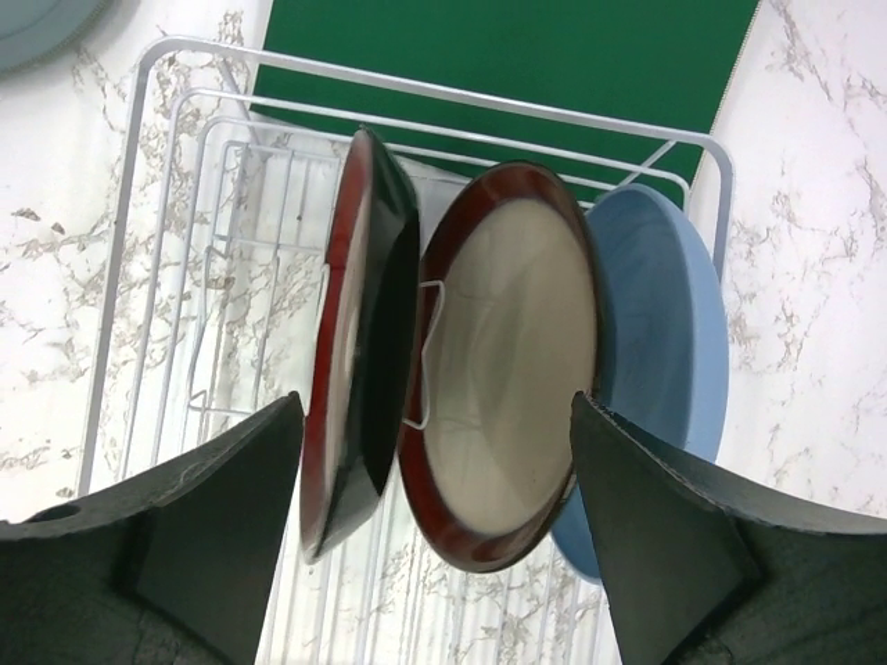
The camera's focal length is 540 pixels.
<question>Are you pointing at the blue plate at [663, 360] closely enough that the miss is under 2 in? Yes or no?</question>
<answer>no</answer>
<question>Say how far the tool tip is from the grey-green plate at [38, 28]. A rough figure will do.</question>
<answer>15 in</answer>
<question>How far sideways must you move the gripper to be aligned with the rack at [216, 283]? A rough figure will do.</question>
<answer>left by 6 in</answer>
<question>Along the approach vector, what's the offset from the TCP to the blue plate at [663, 360]? A rough figure will do.</question>
<answer>2 in</answer>
<question>how far is the red-rimmed plate at [509, 353] in front of gripper along the direction its pointing
A rough figure will do.</question>
<answer>3 in</answer>
<question>On which side, left or right, of the fingers is the red-rimmed plate at [509, 353]?</question>
<answer>right</answer>
<question>find the forward offset of the rack from the fingertips along the approach axis
A rough figure will do.</question>
<answer>7 in</answer>
